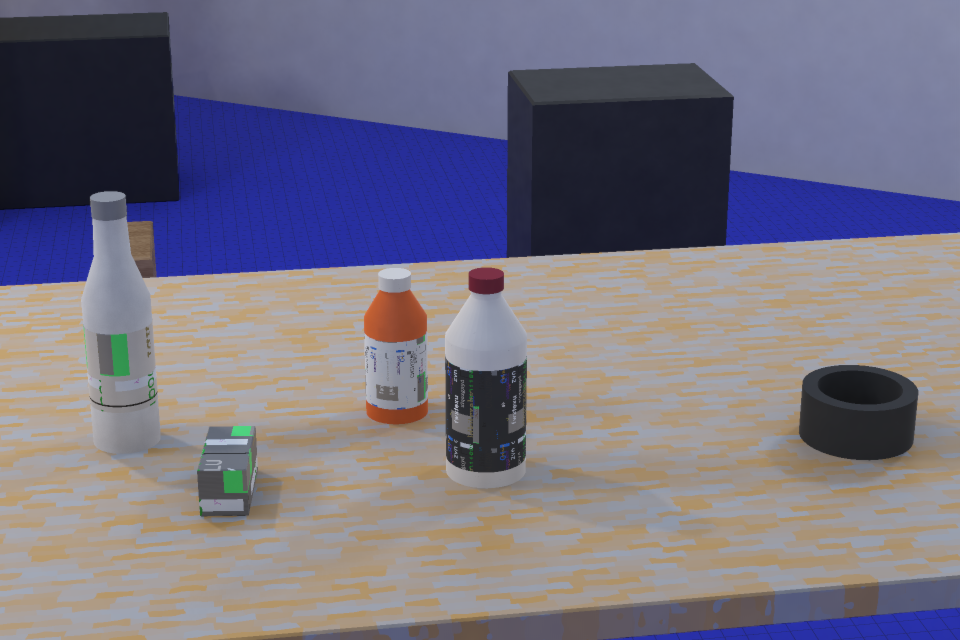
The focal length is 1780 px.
The z-distance from the camera to the box seen at (227, 471) is 1.46 m.
Looking at the surface at (466, 440) and the surface at (338, 307), the camera sits closer to the surface at (466, 440).
The depth at the bottle seen at (486, 387) is 1.49 m.
Relative to the camera, the surface at (393, 279) sits at a depth of 1.61 m.
Looking through the camera, the surface at (390, 411) is about 1.64 m away.
Going straight from the bottle seen at (486, 387) to the box seen at (227, 471) covers 0.23 m.
From where the picture was taken, the surface at (418, 443) is about 1.61 m away.
